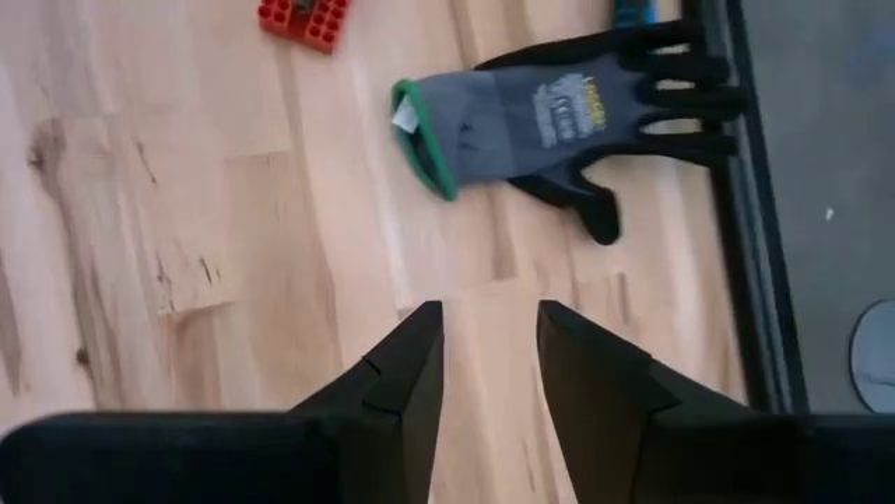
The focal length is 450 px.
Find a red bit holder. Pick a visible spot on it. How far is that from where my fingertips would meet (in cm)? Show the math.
Where the fingertips would meet: pixel (489, 325), depth ≈ 10.9 cm
Red bit holder: pixel (309, 27), depth ≈ 26.4 cm
Forward = object depth - fingertip depth = 26.4 - 10.9 = 15.5 cm
Right of the fingertips ≈ -9.0 cm
Down from the fingertips ≈ -14.8 cm
Total distance = √(forward² + right² + down²) = √(15.5² + (-9.0)² + (-14.8)²) = 23.2 cm
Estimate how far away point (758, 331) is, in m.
0.368
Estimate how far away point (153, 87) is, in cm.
25.2
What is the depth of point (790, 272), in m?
1.522
